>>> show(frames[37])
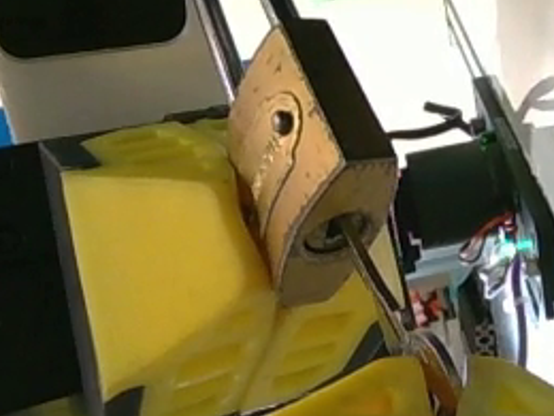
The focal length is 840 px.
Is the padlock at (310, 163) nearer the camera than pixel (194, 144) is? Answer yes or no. Yes
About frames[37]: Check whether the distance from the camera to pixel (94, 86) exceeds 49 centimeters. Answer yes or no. No
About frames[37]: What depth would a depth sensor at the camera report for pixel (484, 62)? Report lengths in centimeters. Approximately 55.3 centimeters
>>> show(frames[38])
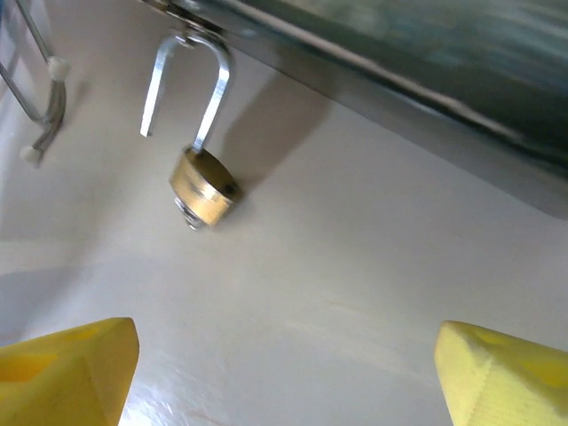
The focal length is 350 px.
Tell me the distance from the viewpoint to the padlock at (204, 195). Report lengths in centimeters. Approximately 14.7 centimeters
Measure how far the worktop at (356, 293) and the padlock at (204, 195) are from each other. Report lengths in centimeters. Approximately 7.4 centimeters
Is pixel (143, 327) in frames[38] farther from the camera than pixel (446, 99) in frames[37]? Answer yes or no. No
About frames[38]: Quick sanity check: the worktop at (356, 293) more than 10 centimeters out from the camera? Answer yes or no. Yes
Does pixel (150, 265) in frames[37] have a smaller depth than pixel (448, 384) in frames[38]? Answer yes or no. No
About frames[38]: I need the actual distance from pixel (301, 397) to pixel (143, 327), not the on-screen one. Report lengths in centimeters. Approximately 10.0 centimeters
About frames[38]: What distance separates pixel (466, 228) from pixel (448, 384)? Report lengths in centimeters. Approximately 5.2 centimeters
